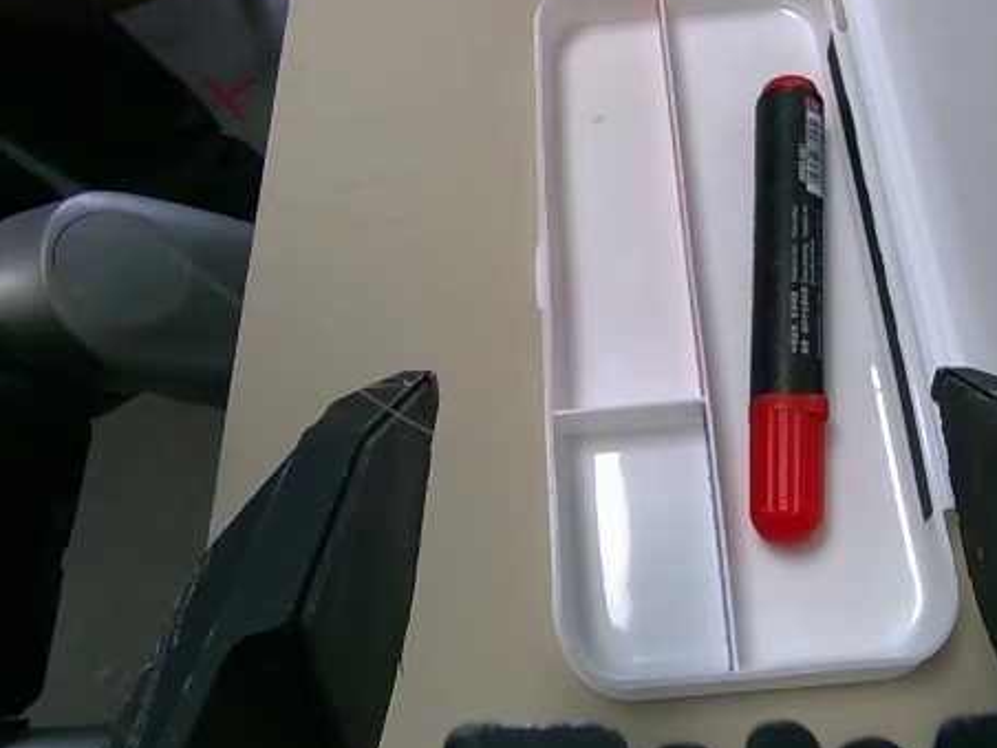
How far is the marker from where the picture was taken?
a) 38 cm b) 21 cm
b
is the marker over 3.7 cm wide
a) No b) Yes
a
